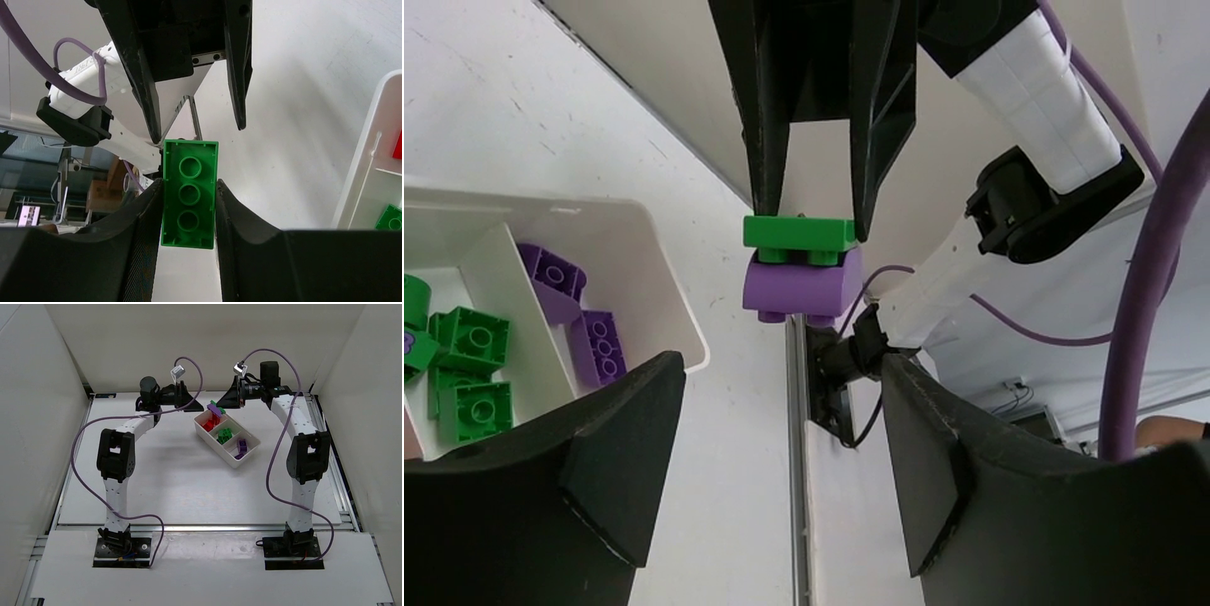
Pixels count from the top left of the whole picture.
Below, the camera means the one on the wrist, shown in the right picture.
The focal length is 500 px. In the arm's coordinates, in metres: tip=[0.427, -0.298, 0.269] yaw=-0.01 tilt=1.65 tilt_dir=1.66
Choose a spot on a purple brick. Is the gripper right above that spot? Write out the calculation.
Purple brick: pixel (799, 284)
Going straight down, the gripper lands at: (406, 553)
Offset right in the picture ≈ -0.010 m, after correcting for the viewing angle (in raw pixels, the point is right of the landing spot)
Offset up in the picture ≈ 0.016 m
Picture right, in the arm's axes = (cos(yaw), sin(yaw)) = (cos(-0.01), sin(-0.01)) = (1.000, -0.010)
Picture up, in the arm's axes = (-sin(yaw), cos(yaw)) = (0.010, 1.000)
Move = offset right * picture right + offset up * picture up = -0.010 * (1.000, -0.010) + 0.016 * (0.010, 1.000) = (-0.010, 0.016) m
New position = tip + move = (0.427, -0.298) + (-0.010, 0.016) = (0.417, -0.282) m
Length of the move = sqrt((-0.010)^2 + 0.016^2) = 0.019 m
Lined up (within 0.02 m)? 0.019 < 0.02, so yes
